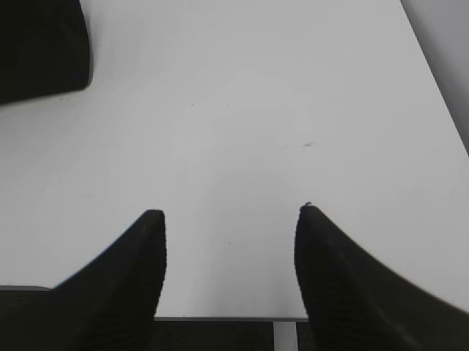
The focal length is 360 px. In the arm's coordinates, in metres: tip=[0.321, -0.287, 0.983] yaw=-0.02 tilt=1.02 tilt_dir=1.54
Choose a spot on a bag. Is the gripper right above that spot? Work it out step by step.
Bag: at (40, 51)
Going straight down, the gripper lands at: (224, 337)
Error right in the picture ~ -0.194 m
Error up in the picture ~ 0.266 m
Picture right, in the arm's axes = (cos(yaw), sin(yaw)) = (cos(-0.02), sin(-0.02)) = (1.000, -0.020)
Picture up, in the arm's axes = (-sin(yaw), cos(yaw)) = (0.020, 1.000)
Move = error right * picture right + error up * picture up = -0.194 * (1.000, -0.020) + 0.266 * (0.020, 1.000) = (-0.189, 0.270) m
Target = tip + move = (0.321, -0.287) + (-0.189, 0.270) = (0.132, -0.017) m
Distance to move = sqrt((-0.189)**2 + 0.270**2) = 0.330 m
Lined up (within 0.02 m)? 0.330 >= 0.02, so no
